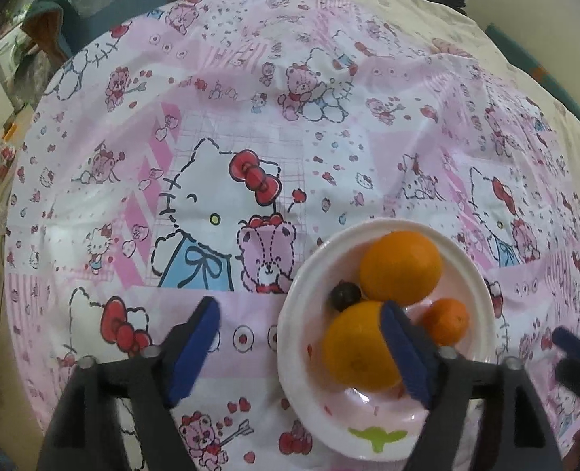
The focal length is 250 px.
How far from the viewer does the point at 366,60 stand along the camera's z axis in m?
0.276

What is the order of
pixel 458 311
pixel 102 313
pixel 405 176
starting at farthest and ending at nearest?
pixel 405 176, pixel 458 311, pixel 102 313

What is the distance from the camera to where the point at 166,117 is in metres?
0.194

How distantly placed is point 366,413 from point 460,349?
107 millimetres

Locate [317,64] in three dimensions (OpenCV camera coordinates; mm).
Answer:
(32, -211, 253)

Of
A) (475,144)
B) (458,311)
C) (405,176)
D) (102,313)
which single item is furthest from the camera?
(475,144)

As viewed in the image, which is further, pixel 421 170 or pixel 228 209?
pixel 421 170

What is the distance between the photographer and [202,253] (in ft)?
0.558

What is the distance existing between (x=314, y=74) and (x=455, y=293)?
27.6 cm

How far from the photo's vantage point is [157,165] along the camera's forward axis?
0.187 m

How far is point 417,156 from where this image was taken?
23.6 cm

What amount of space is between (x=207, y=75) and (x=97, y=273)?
0.671ft

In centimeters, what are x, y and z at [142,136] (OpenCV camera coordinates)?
(-13.6, -9.1, 18.6)

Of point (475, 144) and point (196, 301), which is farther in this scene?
point (475, 144)

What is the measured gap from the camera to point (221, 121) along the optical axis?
217mm

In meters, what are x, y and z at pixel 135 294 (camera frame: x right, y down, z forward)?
(-0.107, 0.040, 0.144)

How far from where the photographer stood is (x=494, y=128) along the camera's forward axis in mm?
261

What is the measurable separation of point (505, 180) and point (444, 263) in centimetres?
21.1

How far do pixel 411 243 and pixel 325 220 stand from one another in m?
0.070

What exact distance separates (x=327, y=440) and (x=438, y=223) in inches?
8.61

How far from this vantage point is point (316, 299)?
173mm

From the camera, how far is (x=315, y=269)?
0.573 feet

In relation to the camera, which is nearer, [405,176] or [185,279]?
[185,279]
